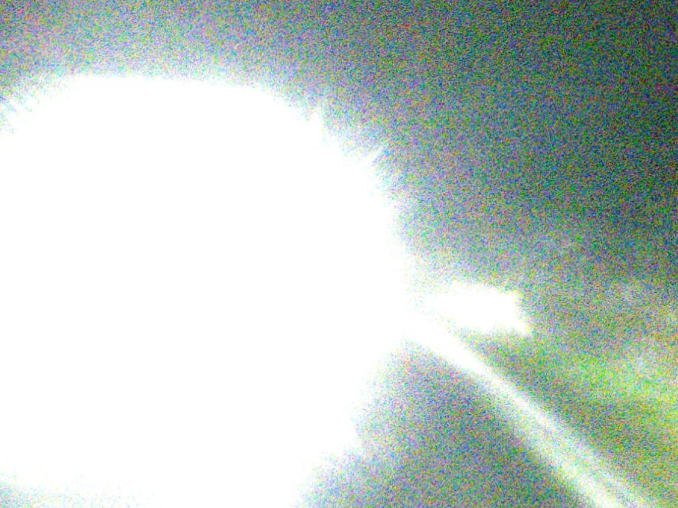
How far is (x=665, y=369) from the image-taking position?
88.6 feet

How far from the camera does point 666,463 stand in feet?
59.2

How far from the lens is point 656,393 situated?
83.0ft

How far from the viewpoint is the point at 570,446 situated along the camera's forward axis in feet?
69.6

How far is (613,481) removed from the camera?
17.9 metres

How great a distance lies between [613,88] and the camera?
224 ft

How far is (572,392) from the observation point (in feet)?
90.3

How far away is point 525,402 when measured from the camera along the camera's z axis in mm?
27143
